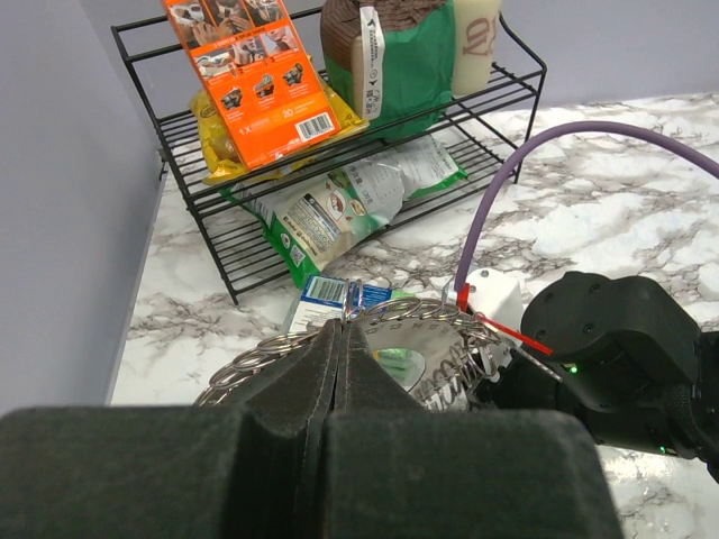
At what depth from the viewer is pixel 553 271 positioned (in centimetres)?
54.2

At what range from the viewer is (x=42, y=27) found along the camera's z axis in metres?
0.470

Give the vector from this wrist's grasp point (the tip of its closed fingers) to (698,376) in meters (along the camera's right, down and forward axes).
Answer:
(0.180, 0.034, 0.076)

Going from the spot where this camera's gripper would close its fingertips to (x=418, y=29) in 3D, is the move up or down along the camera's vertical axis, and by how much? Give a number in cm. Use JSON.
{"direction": "up", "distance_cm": 23.9}

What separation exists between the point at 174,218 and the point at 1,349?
0.295 metres

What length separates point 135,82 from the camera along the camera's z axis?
0.421m

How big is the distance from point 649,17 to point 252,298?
0.705 metres

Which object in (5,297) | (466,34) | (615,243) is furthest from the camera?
(615,243)

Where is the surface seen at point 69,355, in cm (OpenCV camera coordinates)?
(-30.4, 8.3, 45.1)

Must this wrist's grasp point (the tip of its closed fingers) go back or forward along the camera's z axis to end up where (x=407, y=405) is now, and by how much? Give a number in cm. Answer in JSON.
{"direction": "back", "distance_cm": 7.0}

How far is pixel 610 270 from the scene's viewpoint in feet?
1.770

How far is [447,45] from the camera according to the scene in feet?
1.476

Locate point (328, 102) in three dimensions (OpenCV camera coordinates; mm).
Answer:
(-33, -167, 425)

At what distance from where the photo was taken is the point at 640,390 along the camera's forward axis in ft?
0.760

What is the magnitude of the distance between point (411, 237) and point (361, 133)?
0.182 m

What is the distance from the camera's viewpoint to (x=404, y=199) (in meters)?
0.556

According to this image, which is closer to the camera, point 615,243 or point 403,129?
point 403,129

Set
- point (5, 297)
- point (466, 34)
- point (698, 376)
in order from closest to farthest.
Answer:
point (698, 376) < point (5, 297) < point (466, 34)

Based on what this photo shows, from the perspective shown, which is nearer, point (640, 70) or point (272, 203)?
point (272, 203)

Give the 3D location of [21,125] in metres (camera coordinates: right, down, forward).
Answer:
(-0.330, -0.145, 0.421)

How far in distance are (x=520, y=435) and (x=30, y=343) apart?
490mm

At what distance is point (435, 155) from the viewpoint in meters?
0.547

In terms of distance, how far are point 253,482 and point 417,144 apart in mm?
532

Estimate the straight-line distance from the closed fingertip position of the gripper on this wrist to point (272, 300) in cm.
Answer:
39.8

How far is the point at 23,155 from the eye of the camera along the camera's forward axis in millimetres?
419

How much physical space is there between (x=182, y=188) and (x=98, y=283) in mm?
196

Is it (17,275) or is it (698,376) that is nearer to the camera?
(698,376)
